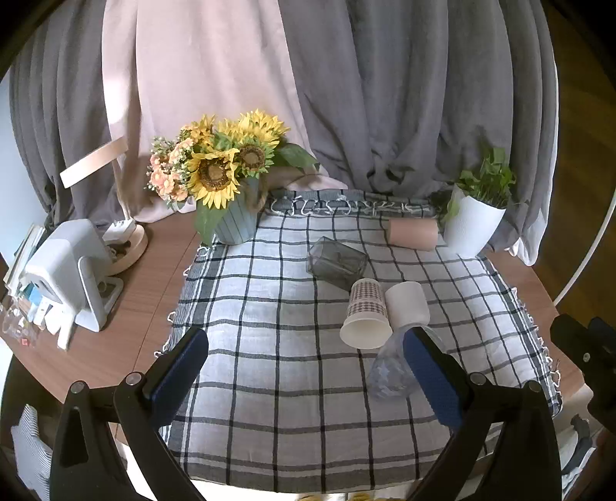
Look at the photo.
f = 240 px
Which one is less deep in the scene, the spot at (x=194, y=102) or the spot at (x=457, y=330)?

The spot at (x=457, y=330).

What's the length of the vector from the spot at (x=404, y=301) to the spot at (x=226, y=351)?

10.7 inches.

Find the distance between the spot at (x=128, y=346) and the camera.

12.2 inches.

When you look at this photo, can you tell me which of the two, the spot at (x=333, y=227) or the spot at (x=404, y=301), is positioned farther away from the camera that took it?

The spot at (x=333, y=227).

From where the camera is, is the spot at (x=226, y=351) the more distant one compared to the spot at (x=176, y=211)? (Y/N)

N.

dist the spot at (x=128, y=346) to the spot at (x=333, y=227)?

19.9 inches.

